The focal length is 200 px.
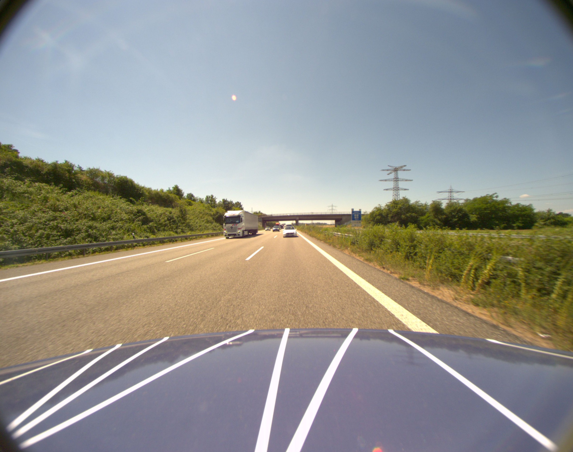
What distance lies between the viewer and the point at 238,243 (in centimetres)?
1962

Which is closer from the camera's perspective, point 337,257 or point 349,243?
point 337,257

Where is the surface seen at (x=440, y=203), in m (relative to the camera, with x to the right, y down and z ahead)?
(57.56, -9.40, 76.03)

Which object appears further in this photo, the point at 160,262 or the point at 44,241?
the point at 44,241

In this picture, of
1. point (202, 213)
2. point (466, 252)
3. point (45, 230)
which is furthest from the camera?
point (202, 213)

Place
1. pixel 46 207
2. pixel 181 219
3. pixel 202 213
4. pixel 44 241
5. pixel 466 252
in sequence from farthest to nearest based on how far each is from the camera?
pixel 202 213 → pixel 181 219 → pixel 46 207 → pixel 44 241 → pixel 466 252

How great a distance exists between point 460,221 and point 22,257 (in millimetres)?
98971

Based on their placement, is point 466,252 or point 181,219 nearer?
point 466,252

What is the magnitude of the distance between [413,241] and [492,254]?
267 cm

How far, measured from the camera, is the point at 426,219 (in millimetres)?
72324

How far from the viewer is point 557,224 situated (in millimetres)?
75151

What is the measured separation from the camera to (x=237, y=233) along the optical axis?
27876 mm

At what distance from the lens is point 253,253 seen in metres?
12.1

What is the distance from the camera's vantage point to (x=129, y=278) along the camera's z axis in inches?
272

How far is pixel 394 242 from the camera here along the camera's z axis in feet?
27.0

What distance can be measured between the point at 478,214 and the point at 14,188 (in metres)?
105

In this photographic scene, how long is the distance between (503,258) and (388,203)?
8437cm

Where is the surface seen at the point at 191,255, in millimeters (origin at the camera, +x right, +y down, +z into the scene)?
(-5802, 1670, 12117)

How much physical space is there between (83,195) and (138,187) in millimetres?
10402

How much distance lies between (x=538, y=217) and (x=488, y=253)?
4669 inches

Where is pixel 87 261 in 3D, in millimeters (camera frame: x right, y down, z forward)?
(-11294, 1880, 11350)

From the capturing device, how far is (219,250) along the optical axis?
47.5 feet

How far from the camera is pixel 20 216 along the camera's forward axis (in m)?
13.4
